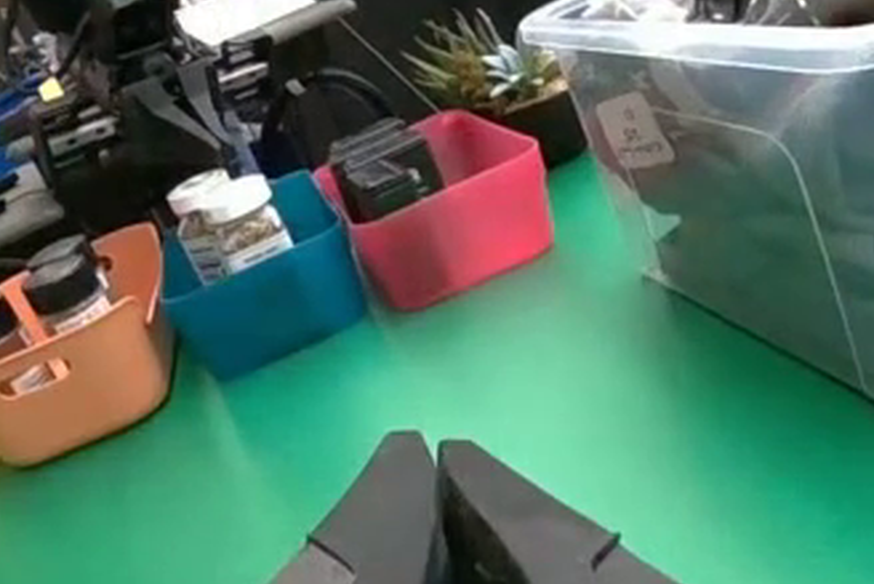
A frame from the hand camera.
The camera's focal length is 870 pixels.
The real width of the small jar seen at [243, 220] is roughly 4 cm.
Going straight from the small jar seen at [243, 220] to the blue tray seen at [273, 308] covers 6 cm.
